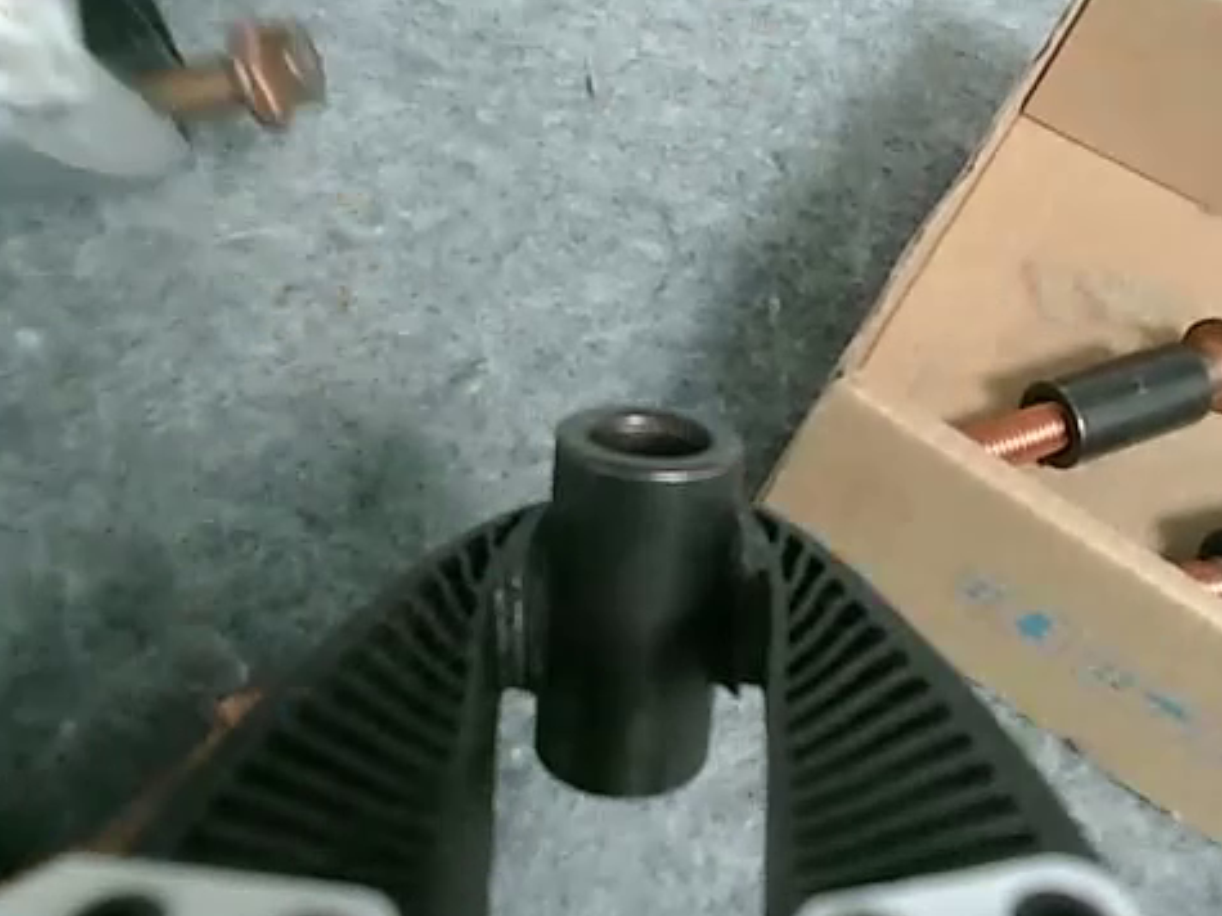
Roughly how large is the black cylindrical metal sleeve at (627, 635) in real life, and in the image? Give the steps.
Physical size ≈ 3.9 cm
Endpoints: (611, 794), (650, 410)
Size in pixels = sqrt((650 - 611)^2 + (794 - 410)^2) = 386 px
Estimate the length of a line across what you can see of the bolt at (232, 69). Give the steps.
Physical size ≈ 1.4 cm
Endpoints: (229, 108), (236, 24)
Size in pixels = sqrt((236 - 229)^2 + (108 - 24)^2) = 84 px
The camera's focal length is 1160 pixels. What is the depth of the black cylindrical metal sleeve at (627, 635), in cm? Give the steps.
Depth = focal length * physical size / size in pixels = 1160 * 3.9 / 386 = 11.7 cm
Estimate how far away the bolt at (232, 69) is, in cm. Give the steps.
Depth = focal length * physical size / size in pixels = 1160 * 1.4 / 84 = 19.3 cm
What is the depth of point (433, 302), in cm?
21.9
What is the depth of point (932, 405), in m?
0.230
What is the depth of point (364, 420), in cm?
20.1
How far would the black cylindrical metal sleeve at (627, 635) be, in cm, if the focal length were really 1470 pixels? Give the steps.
Depth = focal length * physical size / size in pixels = 1470 * 3.9 / 386 = 14.9 cm
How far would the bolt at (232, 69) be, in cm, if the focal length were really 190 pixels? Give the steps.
Depth = focal length * physical size / size in pixels = 190 * 1.4 / 84 = 3.2 cm
